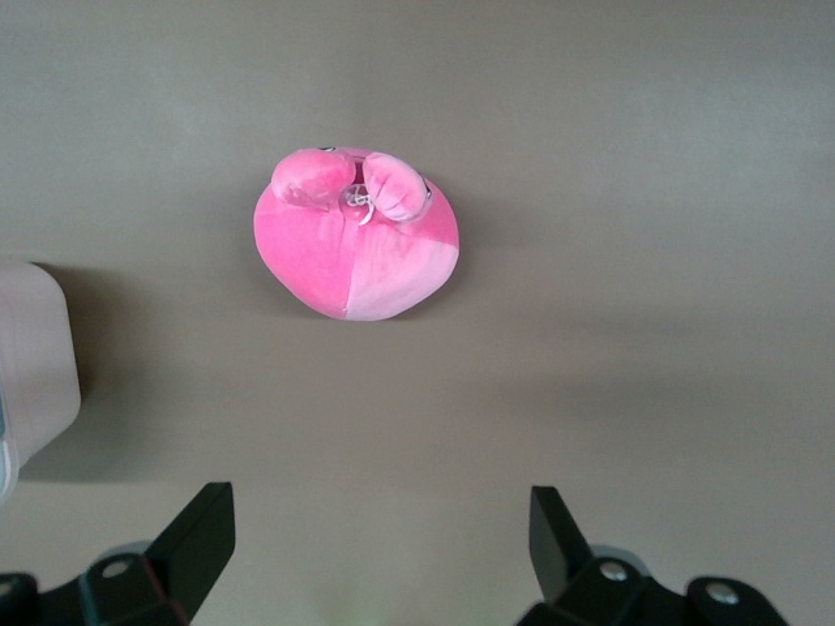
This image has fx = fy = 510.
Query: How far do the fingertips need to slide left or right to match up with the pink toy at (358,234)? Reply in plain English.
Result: Something like 34 mm to the left.
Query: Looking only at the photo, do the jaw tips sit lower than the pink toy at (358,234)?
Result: Yes.
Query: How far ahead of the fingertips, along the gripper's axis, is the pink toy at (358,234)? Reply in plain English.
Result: Approximately 230 mm.
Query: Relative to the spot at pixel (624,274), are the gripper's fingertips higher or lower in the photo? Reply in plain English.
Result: The gripper's fingertips are lower in the photo.
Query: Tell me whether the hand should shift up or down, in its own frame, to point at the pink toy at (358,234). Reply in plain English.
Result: Move up.
